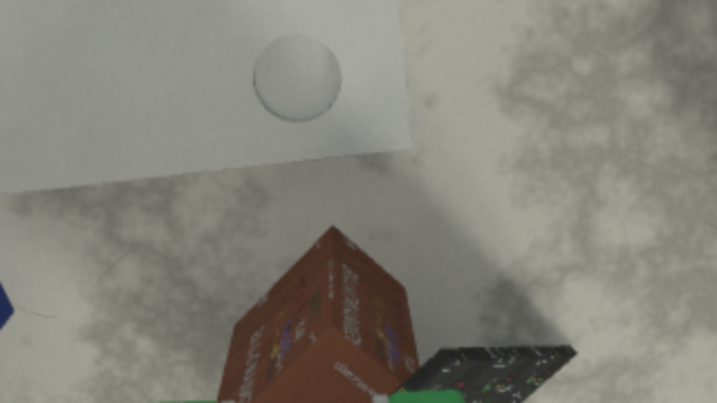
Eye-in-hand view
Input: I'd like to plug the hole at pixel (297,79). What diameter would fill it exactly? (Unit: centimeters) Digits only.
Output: 3
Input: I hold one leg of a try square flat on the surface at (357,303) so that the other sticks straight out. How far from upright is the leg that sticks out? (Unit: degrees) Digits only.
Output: 90
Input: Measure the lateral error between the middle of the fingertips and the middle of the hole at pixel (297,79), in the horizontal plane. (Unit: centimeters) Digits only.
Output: 1
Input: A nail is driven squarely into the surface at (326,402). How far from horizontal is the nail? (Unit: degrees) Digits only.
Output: 90
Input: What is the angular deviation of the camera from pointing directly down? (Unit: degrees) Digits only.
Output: 18
